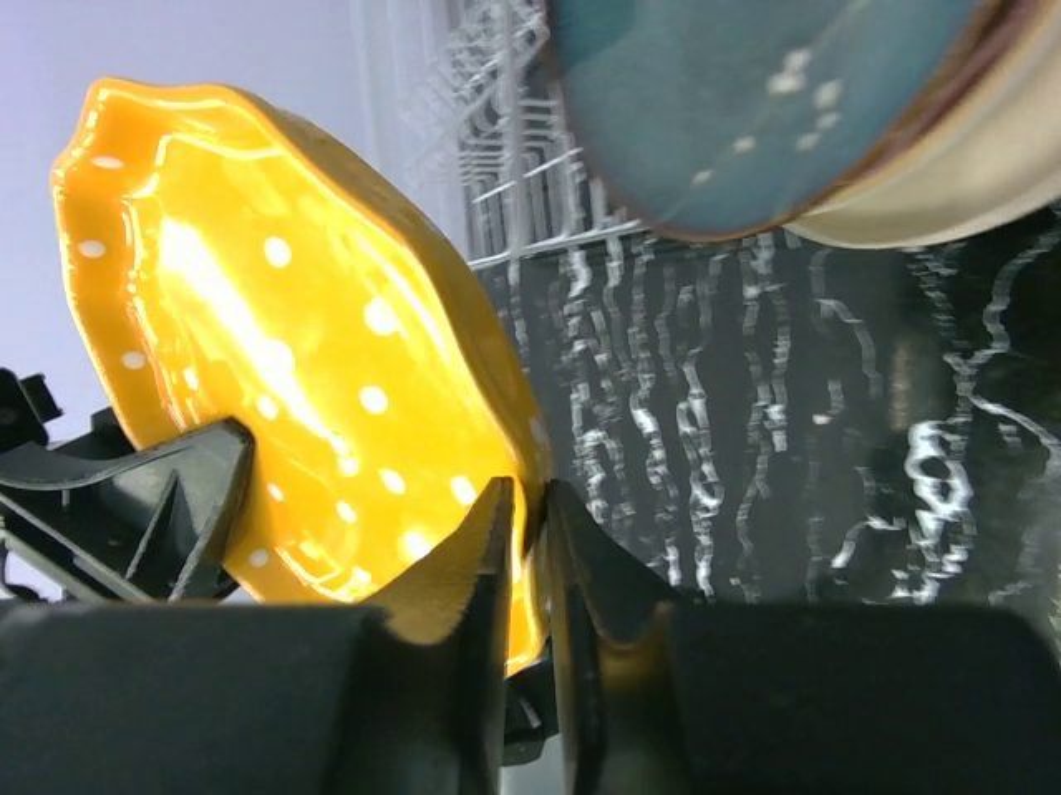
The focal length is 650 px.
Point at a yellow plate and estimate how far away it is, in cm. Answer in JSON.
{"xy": [256, 280], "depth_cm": 18.6}
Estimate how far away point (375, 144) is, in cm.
76.4
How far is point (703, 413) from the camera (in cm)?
42.1
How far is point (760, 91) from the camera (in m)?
0.219
